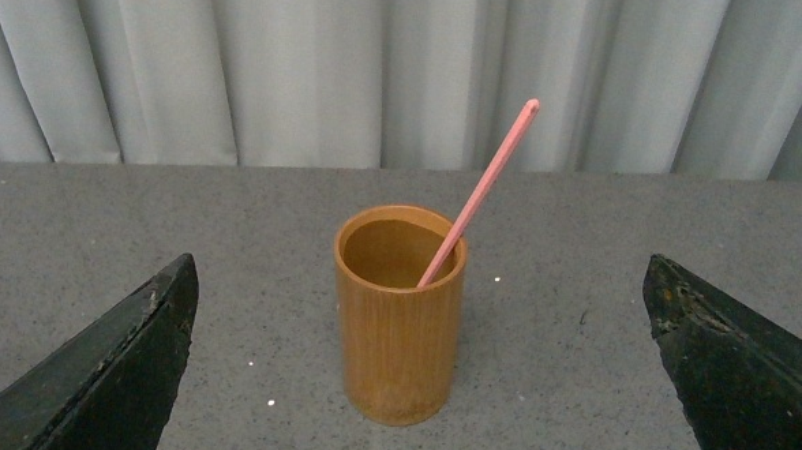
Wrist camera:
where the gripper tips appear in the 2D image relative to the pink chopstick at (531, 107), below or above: Below.
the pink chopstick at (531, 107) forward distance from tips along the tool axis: 183 millimetres.
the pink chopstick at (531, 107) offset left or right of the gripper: 78 millimetres right.
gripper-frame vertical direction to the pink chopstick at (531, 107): Down.
